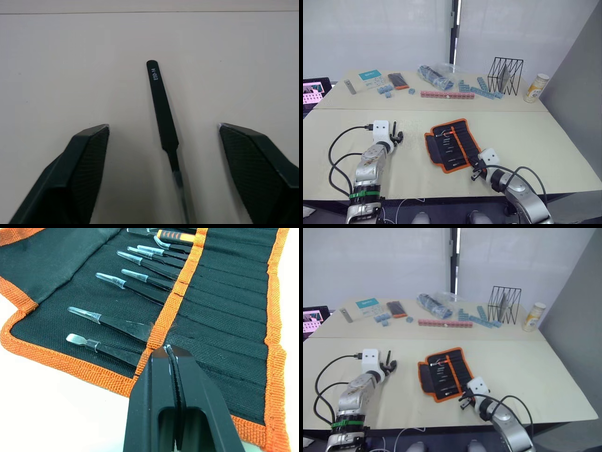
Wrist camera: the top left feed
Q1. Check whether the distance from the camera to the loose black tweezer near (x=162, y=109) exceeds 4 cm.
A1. Yes

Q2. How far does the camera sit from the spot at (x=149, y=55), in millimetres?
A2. Approximately 135 mm.

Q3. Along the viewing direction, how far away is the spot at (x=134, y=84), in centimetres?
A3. Its depth is about 12.2 cm.

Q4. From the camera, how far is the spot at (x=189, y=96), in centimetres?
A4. The spot at (x=189, y=96) sits about 11.7 cm away.

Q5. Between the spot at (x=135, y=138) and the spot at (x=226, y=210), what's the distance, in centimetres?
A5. Straight line: 5.6 cm.

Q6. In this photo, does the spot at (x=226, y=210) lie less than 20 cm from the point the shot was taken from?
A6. Yes

